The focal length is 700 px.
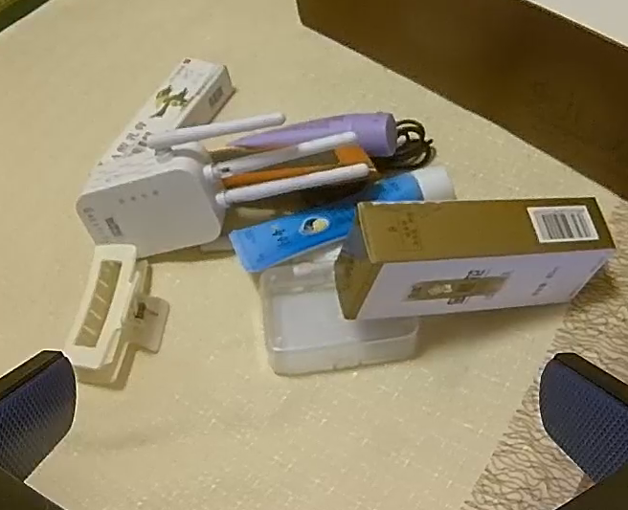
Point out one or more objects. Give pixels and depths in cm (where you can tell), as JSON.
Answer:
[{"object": "white clip", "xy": [114, 316], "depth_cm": 41.6}, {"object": "purple pen", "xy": [310, 134]}, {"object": "gold-and-white carton", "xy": [478, 258], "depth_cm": 34.9}, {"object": "white router", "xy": [143, 196], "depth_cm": 42.5}, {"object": "open brown box", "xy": [502, 72], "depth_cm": 44.4}, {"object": "clear plastic case", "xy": [339, 340]}]

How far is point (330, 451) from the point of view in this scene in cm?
38.5

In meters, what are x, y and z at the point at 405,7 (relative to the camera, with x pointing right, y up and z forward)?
(0.063, 0.168, 0.464)

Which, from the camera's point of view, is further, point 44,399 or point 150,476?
point 150,476

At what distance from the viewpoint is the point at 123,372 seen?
0.425 meters

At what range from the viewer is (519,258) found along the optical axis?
35.6 cm

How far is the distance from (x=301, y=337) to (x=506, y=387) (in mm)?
124

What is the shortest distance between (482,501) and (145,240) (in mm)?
257

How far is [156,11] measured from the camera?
2.004 feet

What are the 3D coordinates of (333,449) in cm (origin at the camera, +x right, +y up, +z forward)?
(1.1, -10.7, 38.5)

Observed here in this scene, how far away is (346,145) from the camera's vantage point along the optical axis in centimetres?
40.8

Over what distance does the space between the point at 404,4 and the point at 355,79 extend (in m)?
0.085

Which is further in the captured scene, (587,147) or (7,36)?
(7,36)

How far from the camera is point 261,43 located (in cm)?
56.9

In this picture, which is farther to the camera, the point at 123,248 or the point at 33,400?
the point at 123,248

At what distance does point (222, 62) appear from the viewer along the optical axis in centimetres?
56.0

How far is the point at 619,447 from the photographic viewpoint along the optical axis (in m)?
0.101

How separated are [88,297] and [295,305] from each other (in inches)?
5.03
